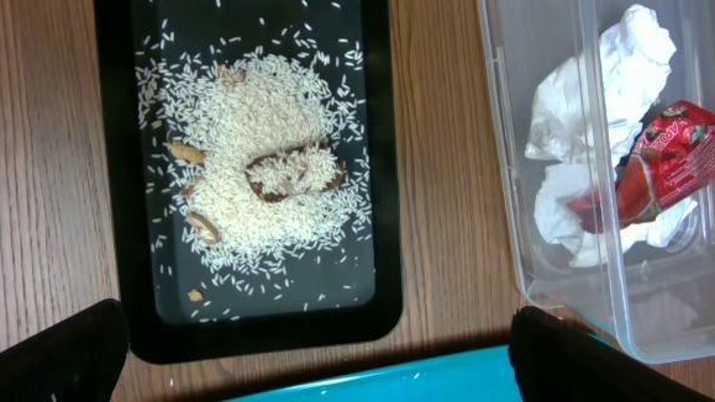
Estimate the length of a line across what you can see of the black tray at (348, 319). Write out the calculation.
Actual size ≈ 20.8 cm
Edge pixels: (109, 161), (392, 146)
Size in the image = √((392 − 109)² + (161 − 146)²) = 283 px
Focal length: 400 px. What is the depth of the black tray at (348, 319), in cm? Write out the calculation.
Depth = focal length × actual size / size in the image = 400 × 20.8 / 283 = 29.4 cm
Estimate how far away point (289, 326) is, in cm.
30.5
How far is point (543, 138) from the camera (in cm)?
29.7
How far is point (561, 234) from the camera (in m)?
0.312
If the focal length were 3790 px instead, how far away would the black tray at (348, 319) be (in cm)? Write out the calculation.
Depth = focal length × actual size / size in the image = 3790 × 20.8 / 283 = 278.6 cm
